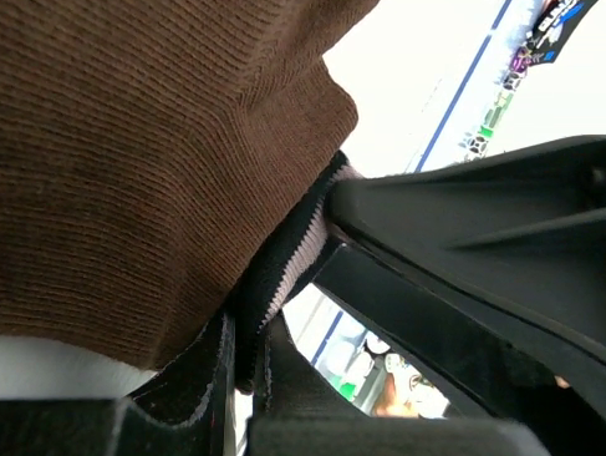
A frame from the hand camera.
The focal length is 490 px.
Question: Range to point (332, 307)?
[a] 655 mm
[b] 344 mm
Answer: [b] 344 mm

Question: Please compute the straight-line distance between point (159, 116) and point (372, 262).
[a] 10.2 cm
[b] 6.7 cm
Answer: [a] 10.2 cm

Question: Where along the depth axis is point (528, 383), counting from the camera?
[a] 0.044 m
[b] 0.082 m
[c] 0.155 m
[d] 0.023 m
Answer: [c] 0.155 m

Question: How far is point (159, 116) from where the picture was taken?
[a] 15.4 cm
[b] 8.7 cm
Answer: [b] 8.7 cm

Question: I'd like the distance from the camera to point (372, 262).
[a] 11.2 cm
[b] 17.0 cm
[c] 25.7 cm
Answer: [b] 17.0 cm

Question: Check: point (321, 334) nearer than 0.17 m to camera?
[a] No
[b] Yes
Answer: [a] No

